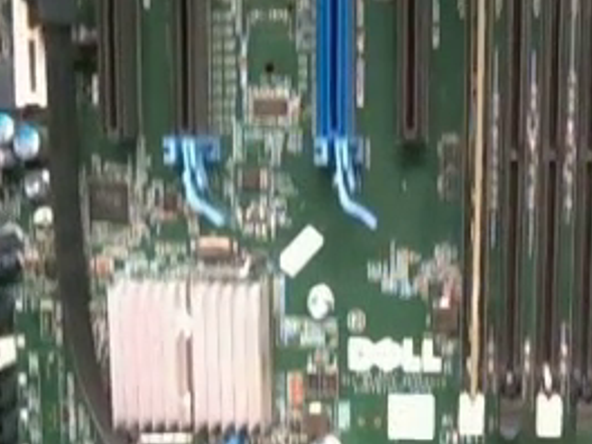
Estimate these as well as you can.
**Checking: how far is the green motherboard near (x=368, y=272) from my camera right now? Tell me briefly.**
Looks like 0.252 m.

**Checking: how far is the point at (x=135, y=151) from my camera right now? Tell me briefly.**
Looks like 0.262 m.

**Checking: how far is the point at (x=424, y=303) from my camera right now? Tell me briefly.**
Looks like 0.249 m.

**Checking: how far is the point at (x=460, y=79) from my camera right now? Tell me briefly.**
Looks like 0.241 m.

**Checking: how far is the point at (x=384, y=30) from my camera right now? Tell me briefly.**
Looks like 0.244 m.

